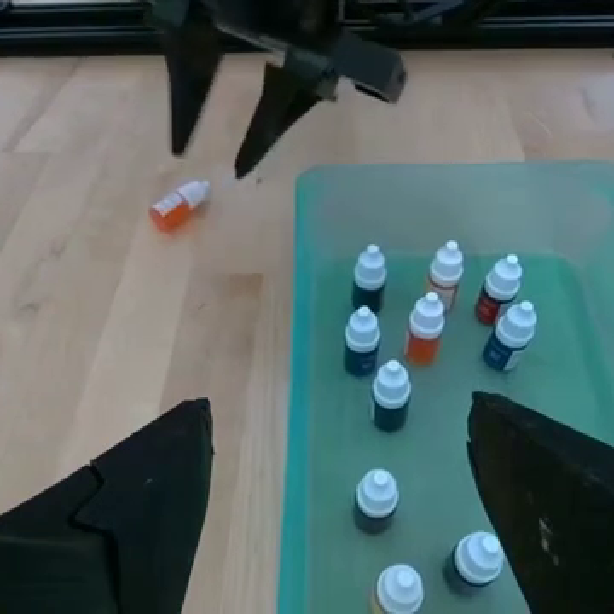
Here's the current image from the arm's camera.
Operator: Which side should I shove the orange bottle at pixel (428, 312) from, right or left, so it slides out of the frame across the more distant side edge?
Robot: right
Operator: To approach the orange bottle at pixel (428, 312), should a gripper at the image's centre head right or left in the picture?
Robot: right
Operator: Which way should the gripper drift, left or right, to bump into the small food coloring bottle at pixel (502, 287)?
Robot: right
